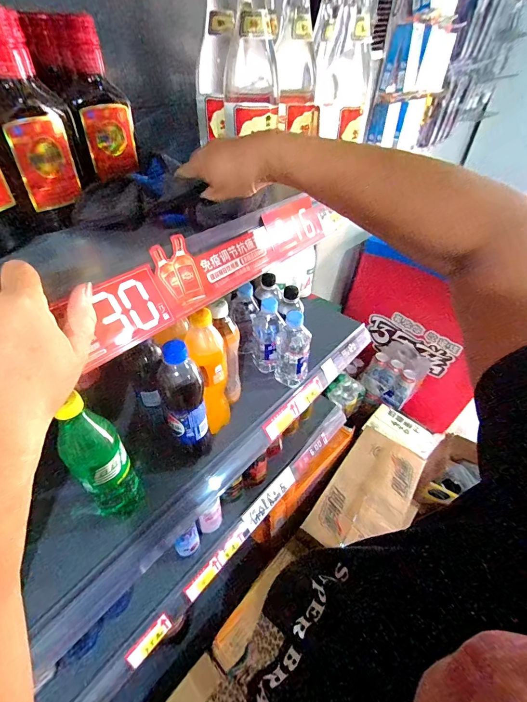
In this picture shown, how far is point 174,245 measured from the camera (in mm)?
291

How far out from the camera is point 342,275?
1682 mm

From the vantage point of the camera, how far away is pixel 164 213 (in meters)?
0.346

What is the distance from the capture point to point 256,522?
0.840m

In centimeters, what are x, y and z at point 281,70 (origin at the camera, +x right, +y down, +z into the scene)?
(2.5, -39.2, 47.4)

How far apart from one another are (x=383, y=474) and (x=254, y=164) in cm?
106.9

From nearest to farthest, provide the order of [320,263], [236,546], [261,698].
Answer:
[261,698] → [236,546] → [320,263]

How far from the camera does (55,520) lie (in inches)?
18.95

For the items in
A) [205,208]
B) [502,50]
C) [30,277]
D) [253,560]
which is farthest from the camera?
[502,50]

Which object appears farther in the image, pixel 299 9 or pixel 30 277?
pixel 299 9

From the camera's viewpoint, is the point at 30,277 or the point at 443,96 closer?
the point at 30,277

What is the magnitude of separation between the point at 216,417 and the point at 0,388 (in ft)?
1.386

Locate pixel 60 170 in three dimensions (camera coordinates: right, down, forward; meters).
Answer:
(-0.191, -0.171, 0.321)

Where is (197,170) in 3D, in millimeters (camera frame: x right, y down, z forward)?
(-65, -178, 335)

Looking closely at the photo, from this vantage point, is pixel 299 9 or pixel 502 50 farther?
pixel 502 50

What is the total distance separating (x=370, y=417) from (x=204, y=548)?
0.894 metres

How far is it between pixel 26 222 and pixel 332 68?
0.436 meters

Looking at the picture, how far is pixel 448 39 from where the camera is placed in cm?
122.1

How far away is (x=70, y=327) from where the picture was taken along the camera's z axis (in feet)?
0.719

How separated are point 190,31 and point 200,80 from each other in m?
0.094

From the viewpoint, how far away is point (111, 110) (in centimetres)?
35.8

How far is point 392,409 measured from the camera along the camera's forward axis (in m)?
1.456

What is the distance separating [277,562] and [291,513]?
138 mm
